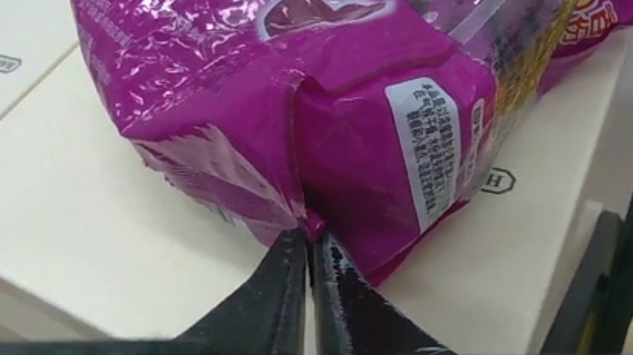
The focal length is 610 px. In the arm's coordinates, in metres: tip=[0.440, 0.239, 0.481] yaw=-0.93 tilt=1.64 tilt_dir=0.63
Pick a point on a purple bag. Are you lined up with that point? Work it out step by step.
Purple bag: at (321, 50)
Going straight down, the gripper lands at: (309, 241)
Gap right in the image ≈ 0.015 m
Gap up in the image ≈ 0.010 m
Image right, in the arm's axes = (cos(yaw), sin(yaw)) = (cos(-0.93), sin(-0.93)) = (0.598, -0.802)
Image up, in the arm's axes = (-sin(yaw), cos(yaw)) = (0.802, 0.598)
Move = gap right · image right + gap up · image up = 0.015 · (0.598, -0.802) + 0.010 · (0.802, 0.598) = (0.017, -0.006) m
Goal = tip + move = (0.440, 0.239) + (0.017, -0.006) = (0.457, 0.233) m
Length of the move = √(0.017² + (-0.006)²) = 0.018 m
Lined up (within 0.02 m)? 0.018 < 0.02, so yes
